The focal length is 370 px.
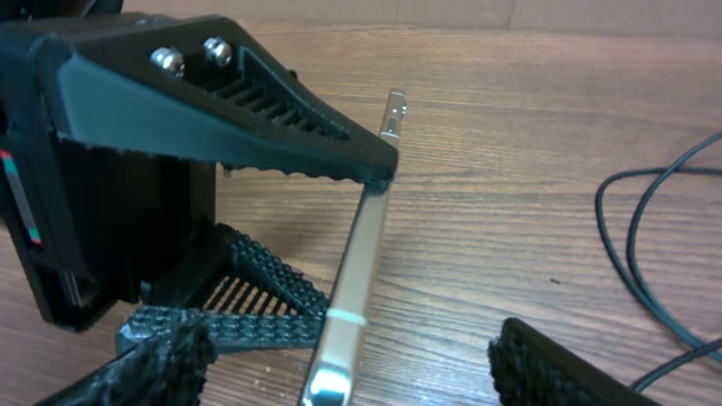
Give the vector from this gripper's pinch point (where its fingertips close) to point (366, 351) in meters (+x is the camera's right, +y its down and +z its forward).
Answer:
(0.006, 0.070, 0.161)

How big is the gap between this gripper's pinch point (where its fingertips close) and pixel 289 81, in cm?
7.6

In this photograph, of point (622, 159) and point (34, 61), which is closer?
point (34, 61)

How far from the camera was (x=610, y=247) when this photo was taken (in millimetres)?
283

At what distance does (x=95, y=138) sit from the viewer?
0.081 metres

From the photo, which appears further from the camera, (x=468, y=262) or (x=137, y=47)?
(x=468, y=262)

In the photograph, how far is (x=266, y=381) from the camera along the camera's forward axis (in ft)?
0.817

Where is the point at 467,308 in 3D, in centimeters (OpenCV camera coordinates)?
(8.0, 7.8, 26.7)

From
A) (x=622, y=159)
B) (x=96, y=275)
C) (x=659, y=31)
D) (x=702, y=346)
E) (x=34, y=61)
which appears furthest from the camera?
(x=659, y=31)

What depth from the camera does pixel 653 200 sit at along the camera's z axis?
30.7cm

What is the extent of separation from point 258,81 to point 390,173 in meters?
0.051

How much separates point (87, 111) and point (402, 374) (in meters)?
0.232

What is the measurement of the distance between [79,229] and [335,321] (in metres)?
0.081

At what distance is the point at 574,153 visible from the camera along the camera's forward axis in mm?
344

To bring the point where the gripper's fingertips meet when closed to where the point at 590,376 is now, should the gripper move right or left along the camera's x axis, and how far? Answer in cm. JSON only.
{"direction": "right", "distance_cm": 4.1}

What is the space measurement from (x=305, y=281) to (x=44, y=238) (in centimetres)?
8.8

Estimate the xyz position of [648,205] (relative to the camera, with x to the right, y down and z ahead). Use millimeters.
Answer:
(244, 4, 305)

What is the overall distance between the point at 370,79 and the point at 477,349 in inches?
12.46

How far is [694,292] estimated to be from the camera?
0.260 m

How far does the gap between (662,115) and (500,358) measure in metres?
0.402

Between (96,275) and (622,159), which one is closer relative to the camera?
(96,275)

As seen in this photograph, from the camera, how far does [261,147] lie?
8.7 centimetres

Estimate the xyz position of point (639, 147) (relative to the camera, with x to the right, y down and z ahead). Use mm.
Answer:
(265, -51, 342)

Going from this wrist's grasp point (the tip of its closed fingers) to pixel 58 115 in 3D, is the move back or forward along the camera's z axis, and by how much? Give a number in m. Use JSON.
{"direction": "back", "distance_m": 0.017}

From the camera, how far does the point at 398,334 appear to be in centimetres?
26.1

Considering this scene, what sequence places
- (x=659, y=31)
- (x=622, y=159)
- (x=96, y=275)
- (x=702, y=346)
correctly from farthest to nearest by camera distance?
(x=659, y=31) > (x=622, y=159) > (x=702, y=346) > (x=96, y=275)

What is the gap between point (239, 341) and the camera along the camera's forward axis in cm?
12.9
